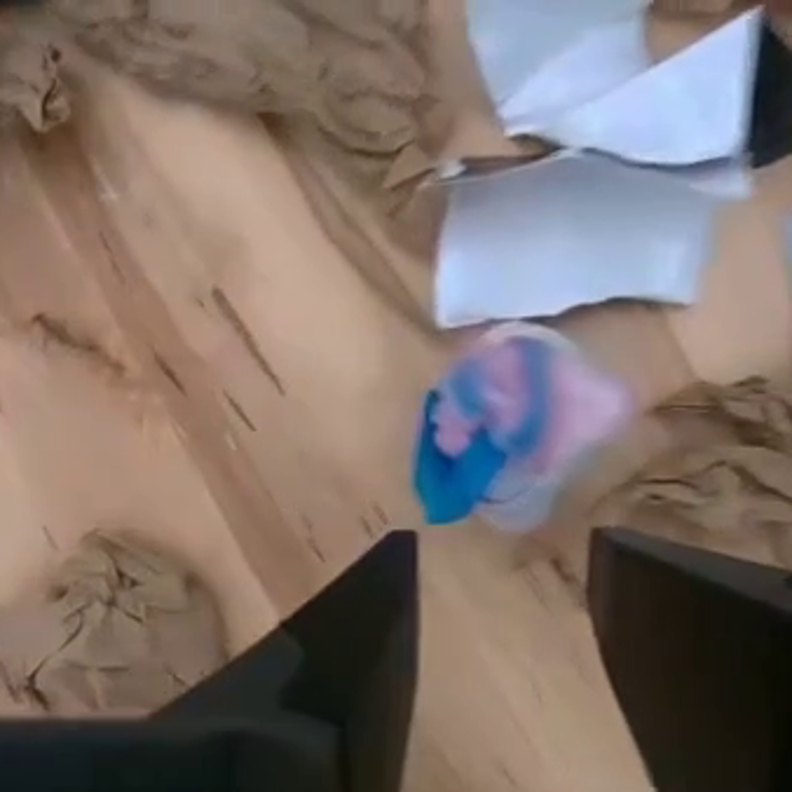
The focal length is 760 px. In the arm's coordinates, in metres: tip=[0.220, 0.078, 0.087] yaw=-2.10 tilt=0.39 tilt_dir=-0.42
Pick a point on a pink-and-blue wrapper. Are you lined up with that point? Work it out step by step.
Pink-and-blue wrapper: at (504, 427)
Where the gripper would land: (491, 512)
Gap right in the image ≈ 0.003 m
Gap up in the image ≈ 0.020 m
Image right, in the arm's axes = (cos(yaw), sin(yaw)) = (cos(-2.10), sin(-2.10)) = (-0.505, -0.863)
Image up, in the arm's axes = (-sin(yaw), cos(yaw)) = (0.863, -0.505)
Move = gap right × image right + gap up × image up = 0.003 × (-0.505, -0.863) + 0.020 × (0.863, -0.505) = (0.016, -0.013) m
Target = tip + move = (0.220, 0.078) + (0.016, -0.013) = (0.236, 0.065) m
Length of the move = √(0.016² + (-0.013)²) = 0.021 m
Lined up (within 0.02 m)? 0.021 ≥ 0.02, so no
